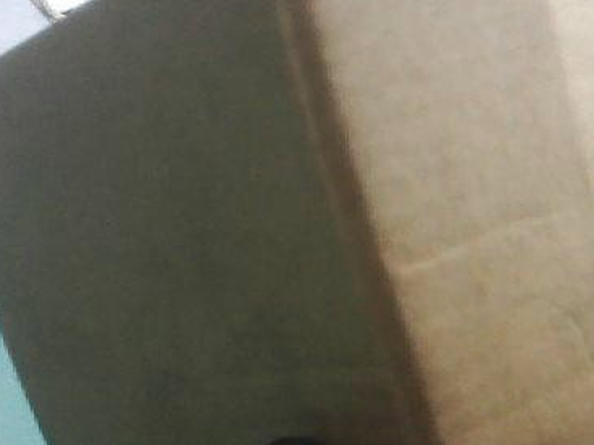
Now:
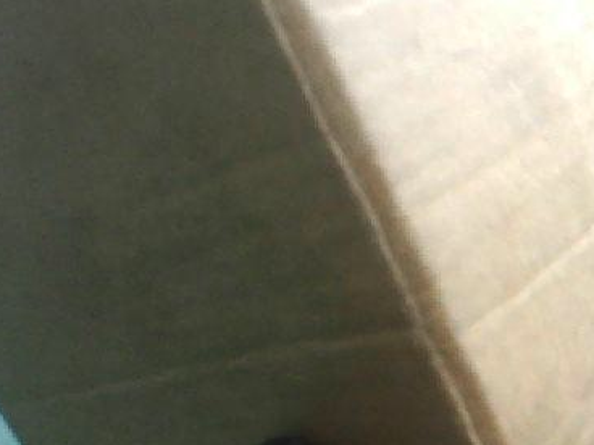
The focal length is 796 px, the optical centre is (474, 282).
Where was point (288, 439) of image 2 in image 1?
on the gripper
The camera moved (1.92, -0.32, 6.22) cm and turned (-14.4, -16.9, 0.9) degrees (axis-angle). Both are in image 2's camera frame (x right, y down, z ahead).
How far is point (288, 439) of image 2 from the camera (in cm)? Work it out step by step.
Same point in image 1: it moves with the camera, so can't triangulate
Depth ≈ 11.4 cm
